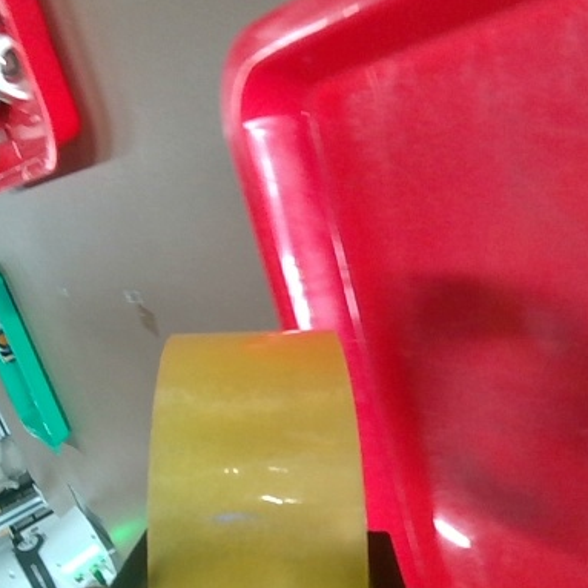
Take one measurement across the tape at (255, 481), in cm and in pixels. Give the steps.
Physical size ≈ 4.8 cm
Edges: (149, 521), (364, 521)
Size in pixels = 364 - 149 = 215 px
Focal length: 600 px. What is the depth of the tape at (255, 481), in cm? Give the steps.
Distance from the camera = focal length · physical size / size in pixels = 600 · 4.8 / 215 = 13.4 cm
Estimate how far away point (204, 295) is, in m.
0.408
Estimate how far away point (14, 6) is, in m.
0.397
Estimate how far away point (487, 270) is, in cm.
21.9
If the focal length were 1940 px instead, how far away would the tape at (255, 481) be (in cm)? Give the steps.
Distance from the camera = focal length · physical size / size in pixels = 1940 · 4.8 / 215 = 43.3 cm
